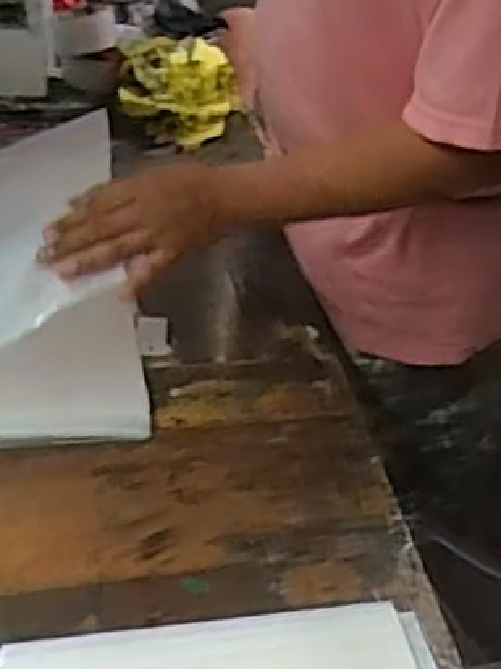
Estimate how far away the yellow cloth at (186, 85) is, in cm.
135.3
